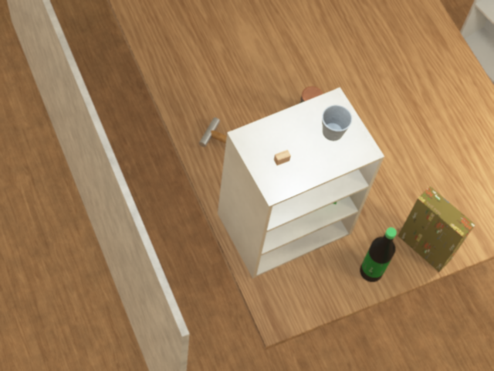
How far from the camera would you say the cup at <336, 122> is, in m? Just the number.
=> 2.7
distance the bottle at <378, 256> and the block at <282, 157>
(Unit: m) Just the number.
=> 0.5
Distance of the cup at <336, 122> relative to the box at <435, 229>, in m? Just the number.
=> 0.5
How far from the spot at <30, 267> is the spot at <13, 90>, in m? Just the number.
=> 0.8
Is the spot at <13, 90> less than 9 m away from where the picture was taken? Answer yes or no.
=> Yes.
